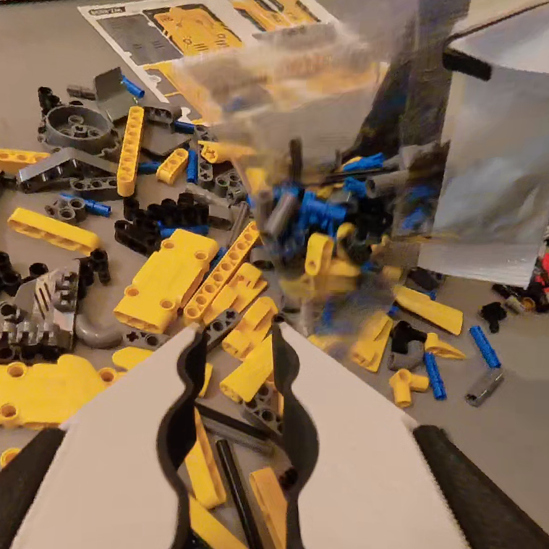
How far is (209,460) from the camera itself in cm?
17.0

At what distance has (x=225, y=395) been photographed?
0.640 feet

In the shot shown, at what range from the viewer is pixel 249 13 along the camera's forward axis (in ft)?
1.37

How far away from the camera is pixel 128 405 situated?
0.10 meters

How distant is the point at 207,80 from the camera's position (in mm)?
156

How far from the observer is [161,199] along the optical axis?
0.864 ft

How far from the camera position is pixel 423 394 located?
22.6 cm
